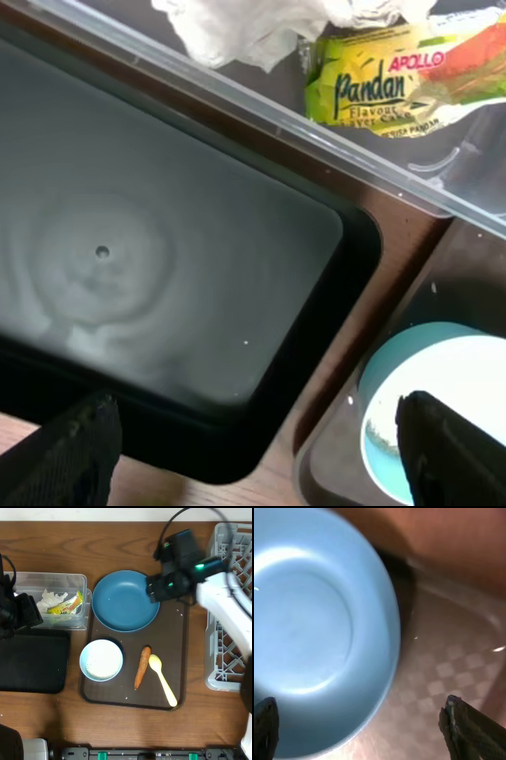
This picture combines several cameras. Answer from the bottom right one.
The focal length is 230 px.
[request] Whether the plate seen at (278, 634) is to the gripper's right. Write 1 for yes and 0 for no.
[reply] 0
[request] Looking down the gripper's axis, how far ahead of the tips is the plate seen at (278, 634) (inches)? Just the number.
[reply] 5.1
